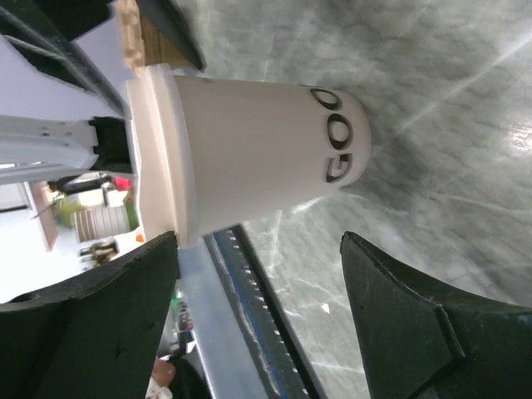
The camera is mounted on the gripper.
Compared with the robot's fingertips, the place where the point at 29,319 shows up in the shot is lower.
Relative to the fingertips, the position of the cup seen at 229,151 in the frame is higher.
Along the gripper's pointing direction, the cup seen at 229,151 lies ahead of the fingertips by 0.7 in.
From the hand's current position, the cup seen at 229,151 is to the left.
